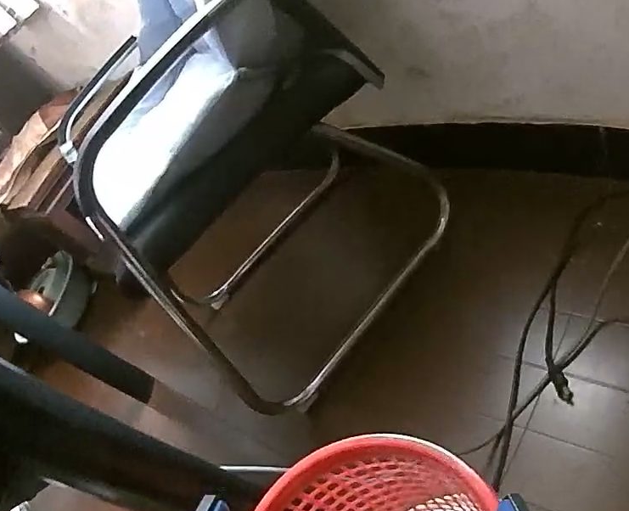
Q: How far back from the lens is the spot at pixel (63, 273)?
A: 184.0 cm.
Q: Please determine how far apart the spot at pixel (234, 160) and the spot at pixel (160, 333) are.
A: 83.6 cm.
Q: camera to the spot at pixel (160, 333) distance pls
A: 141.8 cm.
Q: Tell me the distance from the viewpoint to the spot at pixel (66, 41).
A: 147.3 cm.
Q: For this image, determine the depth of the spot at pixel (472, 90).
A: 92.8 cm.
